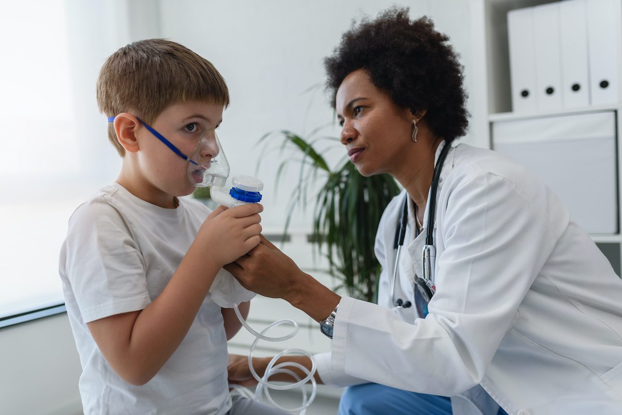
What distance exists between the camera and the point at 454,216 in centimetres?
113

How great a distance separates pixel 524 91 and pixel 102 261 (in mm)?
1693

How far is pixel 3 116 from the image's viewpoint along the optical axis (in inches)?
86.8

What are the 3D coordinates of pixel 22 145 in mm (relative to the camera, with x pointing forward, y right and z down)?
(2283, -1367, -292)

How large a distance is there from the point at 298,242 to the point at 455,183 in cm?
167

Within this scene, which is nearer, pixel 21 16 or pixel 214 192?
pixel 214 192

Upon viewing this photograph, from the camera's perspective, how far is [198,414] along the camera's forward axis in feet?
3.26

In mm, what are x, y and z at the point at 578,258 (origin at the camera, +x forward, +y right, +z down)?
(1134, 629, 121)

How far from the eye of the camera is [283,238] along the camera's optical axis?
2.26 metres

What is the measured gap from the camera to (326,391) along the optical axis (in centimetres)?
205

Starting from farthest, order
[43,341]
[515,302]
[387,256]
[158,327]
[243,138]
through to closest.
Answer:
1. [243,138]
2. [43,341]
3. [387,256]
4. [515,302]
5. [158,327]

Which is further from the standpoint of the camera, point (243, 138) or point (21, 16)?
point (243, 138)

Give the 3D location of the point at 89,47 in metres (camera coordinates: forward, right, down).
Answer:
(2.78, -1.28, -0.92)

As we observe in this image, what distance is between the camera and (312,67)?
9.32 ft

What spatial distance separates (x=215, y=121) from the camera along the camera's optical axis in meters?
1.06

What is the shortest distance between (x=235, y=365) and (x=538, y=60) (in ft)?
5.18

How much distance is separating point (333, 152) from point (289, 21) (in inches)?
33.6

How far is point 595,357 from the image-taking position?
1.07 metres

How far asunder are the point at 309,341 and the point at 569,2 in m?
1.82

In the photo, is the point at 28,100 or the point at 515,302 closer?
the point at 515,302

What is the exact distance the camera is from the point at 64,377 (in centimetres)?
217

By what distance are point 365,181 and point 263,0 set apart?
5.38 feet

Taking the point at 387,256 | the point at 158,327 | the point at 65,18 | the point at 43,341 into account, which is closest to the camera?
the point at 158,327
